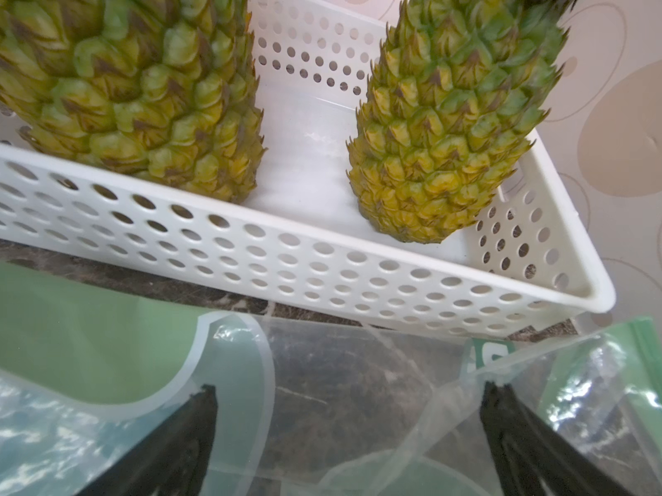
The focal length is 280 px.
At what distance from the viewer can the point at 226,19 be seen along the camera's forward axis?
125mm

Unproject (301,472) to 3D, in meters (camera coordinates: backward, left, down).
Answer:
(-0.133, 0.013, 0.099)

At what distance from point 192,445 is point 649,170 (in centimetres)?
35.6

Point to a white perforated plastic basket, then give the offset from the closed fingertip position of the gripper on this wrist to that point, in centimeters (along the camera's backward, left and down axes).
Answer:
(255, 257), offset (-3.9, 4.2, -4.6)

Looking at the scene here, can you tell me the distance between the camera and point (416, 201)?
173mm

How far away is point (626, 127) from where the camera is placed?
0.768 ft

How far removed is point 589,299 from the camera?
0.377 feet

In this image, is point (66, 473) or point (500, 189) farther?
point (500, 189)

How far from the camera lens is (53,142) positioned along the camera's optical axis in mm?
128

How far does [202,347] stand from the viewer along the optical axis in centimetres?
15.5

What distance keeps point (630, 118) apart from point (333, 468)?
0.353 m

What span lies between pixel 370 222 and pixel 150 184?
5.95 inches

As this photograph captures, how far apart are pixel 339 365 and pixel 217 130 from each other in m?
0.134

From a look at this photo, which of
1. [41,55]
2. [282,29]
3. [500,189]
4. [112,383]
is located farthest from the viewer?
[282,29]

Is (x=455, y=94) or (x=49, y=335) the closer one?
(x=455, y=94)

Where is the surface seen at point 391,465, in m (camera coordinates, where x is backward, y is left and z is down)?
(-0.140, -0.031, 0.103)

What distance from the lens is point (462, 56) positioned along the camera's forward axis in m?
0.117

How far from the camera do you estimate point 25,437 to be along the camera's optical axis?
0.404 feet
